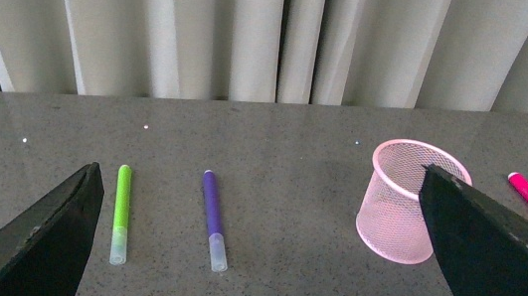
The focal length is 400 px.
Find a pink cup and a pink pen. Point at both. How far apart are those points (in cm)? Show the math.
Pink cup: pixel (390, 221), depth ≈ 38.7 cm
Pink pen: pixel (524, 188), depth ≈ 49.9 cm
Difference in the image plane ≈ 22.0 cm
Depth difference = 49.9 - 38.7 = 11.2 cm
Total distance = √(difference in the image plane² + depth difference²) = √(22.0² + 11.2²) = 24.7 cm
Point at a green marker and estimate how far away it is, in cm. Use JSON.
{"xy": [122, 201], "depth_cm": 44.7}
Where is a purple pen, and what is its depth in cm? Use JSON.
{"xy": [211, 191], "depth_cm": 46.7}
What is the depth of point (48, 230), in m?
0.07
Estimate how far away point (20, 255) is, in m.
0.07
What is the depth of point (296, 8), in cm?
58.2
